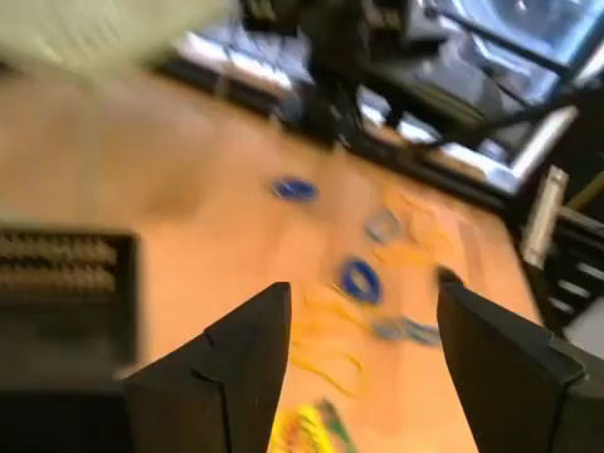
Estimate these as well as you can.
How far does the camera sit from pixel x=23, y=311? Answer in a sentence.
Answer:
From the viewpoint of this photo, pixel x=23, y=311 is 286 millimeters away.
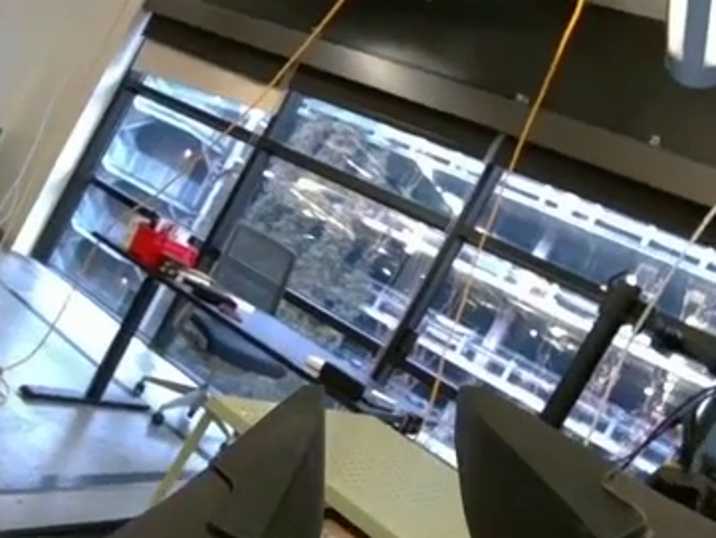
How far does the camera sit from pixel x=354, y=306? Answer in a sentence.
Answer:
From the viewpoint of this photo, pixel x=354, y=306 is 3926 millimeters away.
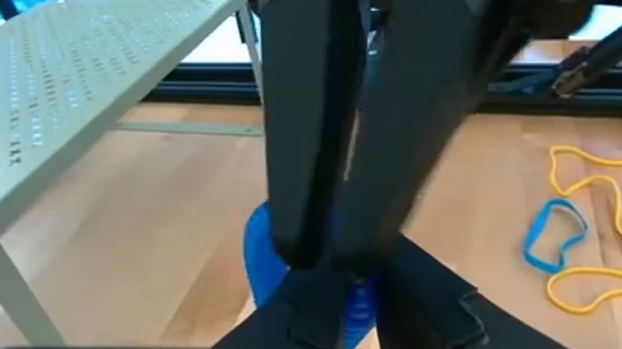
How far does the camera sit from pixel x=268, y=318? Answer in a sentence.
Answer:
From the viewpoint of this photo, pixel x=268, y=318 is 66 millimeters away.
